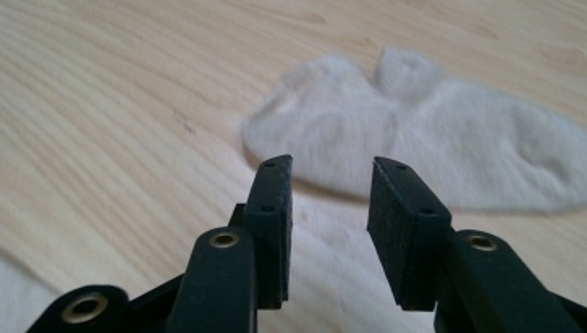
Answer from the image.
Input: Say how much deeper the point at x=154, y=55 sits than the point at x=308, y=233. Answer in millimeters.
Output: About 59 mm.
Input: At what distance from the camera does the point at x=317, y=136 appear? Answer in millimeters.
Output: That's 161 mm.
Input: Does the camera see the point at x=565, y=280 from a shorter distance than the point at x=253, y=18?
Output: yes
